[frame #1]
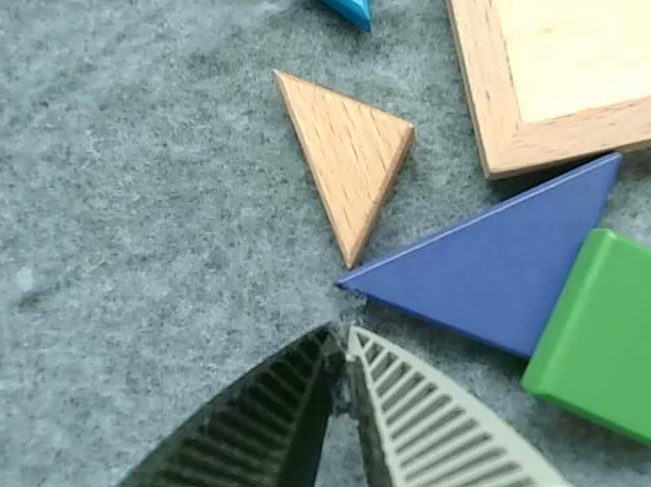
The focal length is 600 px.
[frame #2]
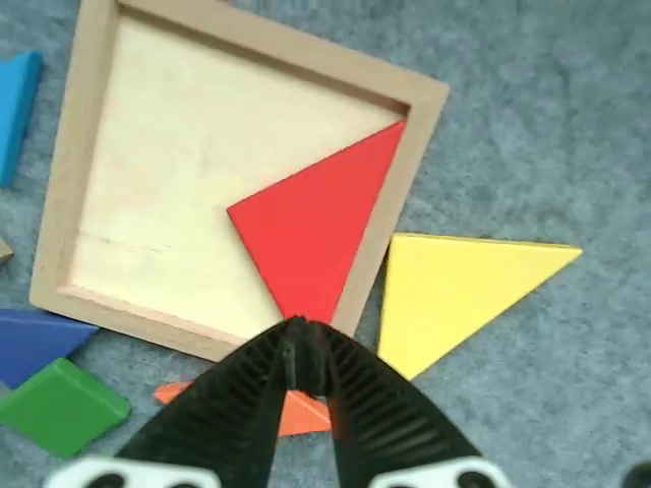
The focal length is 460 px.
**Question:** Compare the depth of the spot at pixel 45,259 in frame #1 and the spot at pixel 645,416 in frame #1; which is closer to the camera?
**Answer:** The spot at pixel 645,416 in frame #1

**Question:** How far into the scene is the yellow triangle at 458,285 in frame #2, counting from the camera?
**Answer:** 6.6 in

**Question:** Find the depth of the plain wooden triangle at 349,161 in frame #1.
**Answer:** 5.2 in

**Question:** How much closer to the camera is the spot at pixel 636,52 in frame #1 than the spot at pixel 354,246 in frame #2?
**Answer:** 1.4 in

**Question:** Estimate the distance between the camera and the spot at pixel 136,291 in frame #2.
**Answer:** 6.9 in

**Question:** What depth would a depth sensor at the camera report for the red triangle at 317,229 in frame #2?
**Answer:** 6.4 in

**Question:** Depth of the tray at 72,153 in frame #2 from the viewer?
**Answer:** 6.3 in

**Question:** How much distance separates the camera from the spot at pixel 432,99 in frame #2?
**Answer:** 5.9 in

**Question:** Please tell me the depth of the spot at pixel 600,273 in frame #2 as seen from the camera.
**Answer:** 6.8 in

